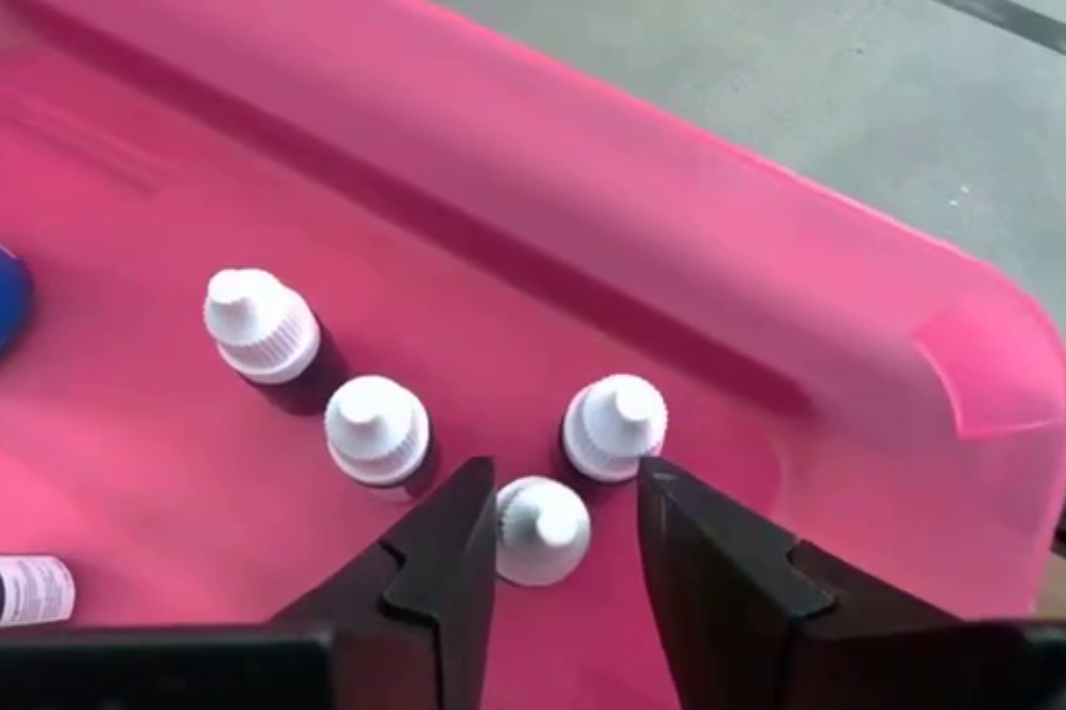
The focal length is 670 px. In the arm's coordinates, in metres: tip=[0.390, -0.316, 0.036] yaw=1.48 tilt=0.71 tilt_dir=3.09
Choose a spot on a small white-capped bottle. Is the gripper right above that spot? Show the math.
Small white-capped bottle: at (542, 529)
Going straight down, the gripper lands at: (573, 481)
Error right in the image ≈ -0.005 m
Error up in the image ≈ -0.009 m
Image right, in the arm's axes = (cos(yaw), sin(yaw)) = (cos(1.48), sin(1.48)) = (0.091, 0.996)
Image up, in the arm's axes = (-sin(yaw), cos(yaw)) = (-0.996, 0.091)
Move = error right · image right + error up · image up = -0.005 · (0.091, 0.996) + (-0.009) · (-0.996, 0.091) = (0.009, -0.006) m
New position = tip + move = (0.390, -0.316) + (0.009, -0.006) = (0.399, -0.322) m
Length of the move = √(0.009² + (-0.006)²) = 0.011 m
Lined up (within 0.02 m)? 0.011 < 0.02, so yes
